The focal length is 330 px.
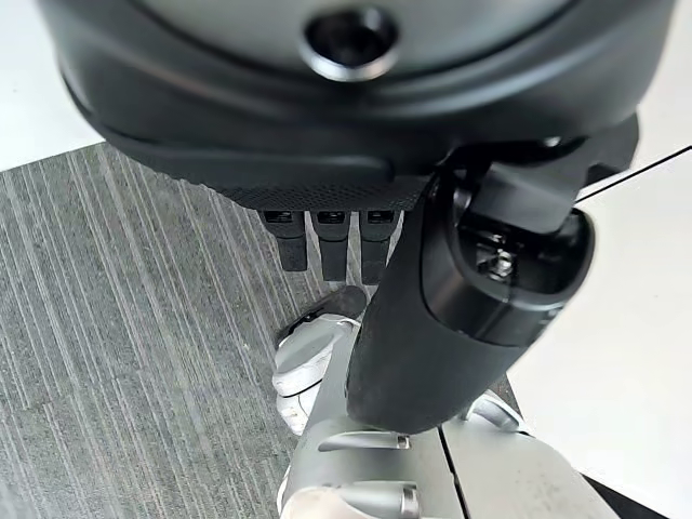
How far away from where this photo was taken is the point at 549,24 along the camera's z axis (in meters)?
0.042

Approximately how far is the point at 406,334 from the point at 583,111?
0.055 metres

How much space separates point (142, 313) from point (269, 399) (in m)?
0.267

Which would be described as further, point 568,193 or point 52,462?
point 52,462

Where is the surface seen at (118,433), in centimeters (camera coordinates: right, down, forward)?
(-42.0, 27.8, 56.0)

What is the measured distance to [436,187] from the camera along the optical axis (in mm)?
69

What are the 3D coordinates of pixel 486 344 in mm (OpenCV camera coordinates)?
(26, 15, 68)

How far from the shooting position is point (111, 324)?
1.852 ft

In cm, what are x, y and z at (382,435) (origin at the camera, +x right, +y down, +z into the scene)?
(0.9, 7.2, 14.4)

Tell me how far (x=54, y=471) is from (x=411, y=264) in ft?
2.648

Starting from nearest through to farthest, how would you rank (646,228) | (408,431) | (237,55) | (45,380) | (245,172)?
(237,55) → (245,172) → (408,431) → (646,228) → (45,380)

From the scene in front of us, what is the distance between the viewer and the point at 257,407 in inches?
22.53

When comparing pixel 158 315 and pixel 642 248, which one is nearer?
pixel 642 248

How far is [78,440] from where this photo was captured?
0.557 m

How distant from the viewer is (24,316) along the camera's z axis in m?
0.557

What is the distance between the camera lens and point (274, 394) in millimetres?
573

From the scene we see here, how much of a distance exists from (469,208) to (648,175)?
1.211ft

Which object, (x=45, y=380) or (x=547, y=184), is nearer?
(x=547, y=184)

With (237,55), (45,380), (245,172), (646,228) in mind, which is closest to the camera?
(237,55)

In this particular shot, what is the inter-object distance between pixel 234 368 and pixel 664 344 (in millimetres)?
601

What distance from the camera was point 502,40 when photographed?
44 mm

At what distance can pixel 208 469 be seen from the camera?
0.565 meters

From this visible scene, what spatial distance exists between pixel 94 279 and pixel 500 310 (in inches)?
27.66
